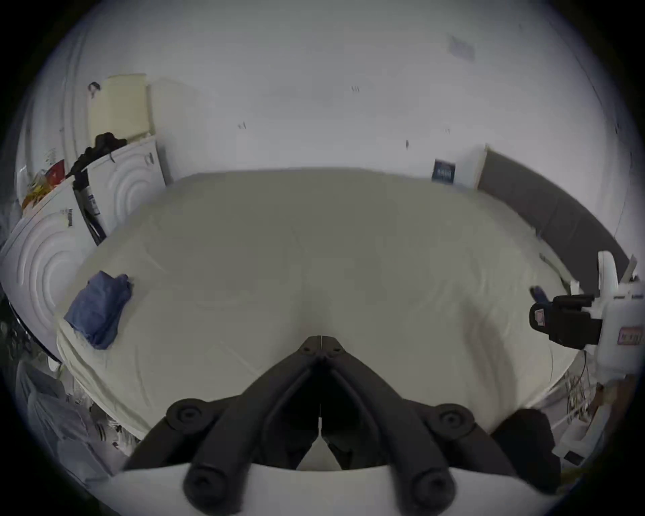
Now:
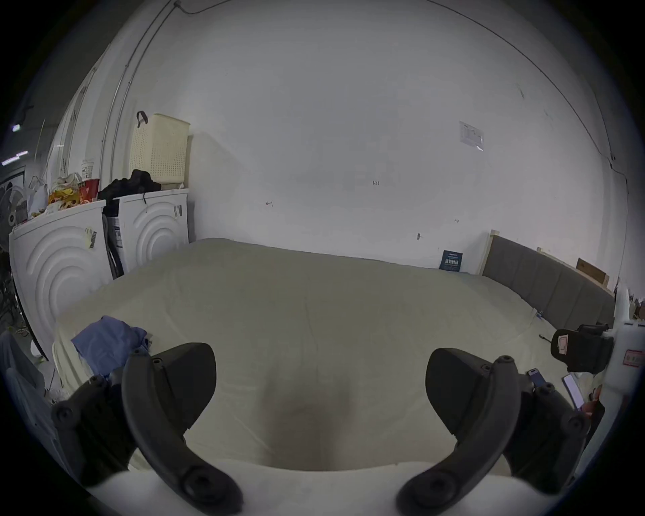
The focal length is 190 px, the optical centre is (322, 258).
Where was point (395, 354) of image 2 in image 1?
[390, 251]
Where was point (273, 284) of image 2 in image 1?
[253, 199]
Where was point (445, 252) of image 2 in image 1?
[437, 162]
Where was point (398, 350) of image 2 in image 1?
[393, 248]
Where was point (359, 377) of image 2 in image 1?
[351, 276]
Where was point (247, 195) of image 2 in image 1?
[217, 123]
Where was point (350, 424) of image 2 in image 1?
[346, 329]
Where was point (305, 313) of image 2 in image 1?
[288, 218]
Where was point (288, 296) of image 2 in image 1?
[269, 206]
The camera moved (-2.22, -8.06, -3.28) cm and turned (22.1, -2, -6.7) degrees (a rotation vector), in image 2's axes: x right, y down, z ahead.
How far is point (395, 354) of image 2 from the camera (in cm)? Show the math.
In image 1: (390, 251)
Lens distortion: too large to triangulate
Depth ~ 41.6 cm
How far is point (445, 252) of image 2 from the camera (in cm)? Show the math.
In image 1: (437, 162)
Lens distortion: too large to triangulate
Depth ~ 114.0 cm
